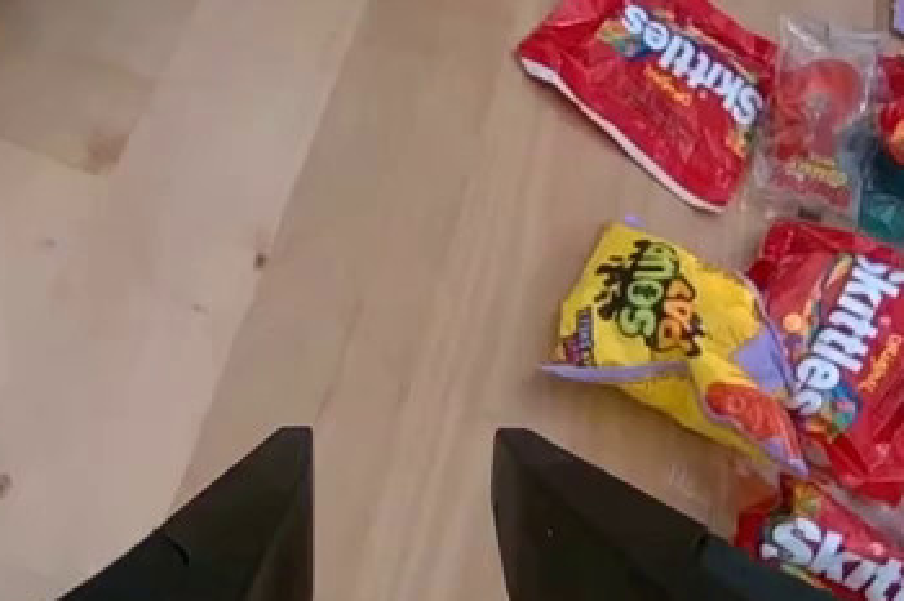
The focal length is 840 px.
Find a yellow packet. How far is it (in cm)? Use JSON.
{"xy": [665, 334], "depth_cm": 21.6}
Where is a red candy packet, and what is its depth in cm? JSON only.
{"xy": [641, 52], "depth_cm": 27.2}
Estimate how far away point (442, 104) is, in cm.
26.0
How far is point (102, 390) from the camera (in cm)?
20.3
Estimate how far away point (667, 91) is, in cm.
27.0
